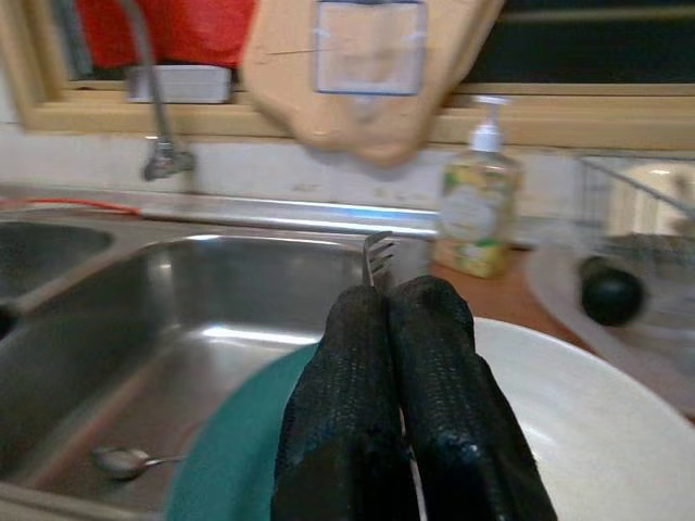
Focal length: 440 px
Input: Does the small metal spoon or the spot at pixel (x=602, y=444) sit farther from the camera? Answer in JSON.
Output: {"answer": "small metal spoon"}
